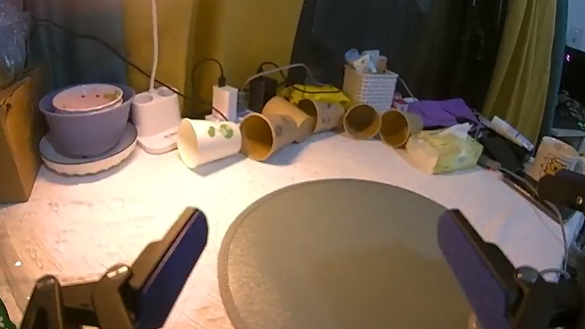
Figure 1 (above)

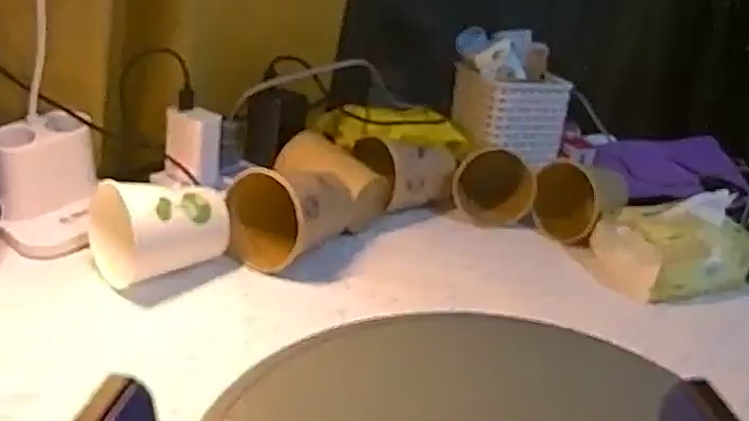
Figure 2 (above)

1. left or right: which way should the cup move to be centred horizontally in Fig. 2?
right
